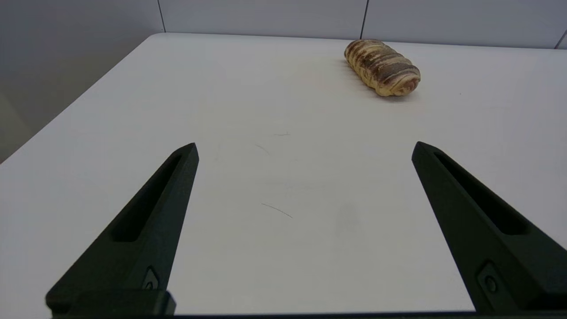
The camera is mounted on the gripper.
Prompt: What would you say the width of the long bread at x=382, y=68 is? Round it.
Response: ~7 cm

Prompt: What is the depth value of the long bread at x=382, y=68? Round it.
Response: ~40 cm

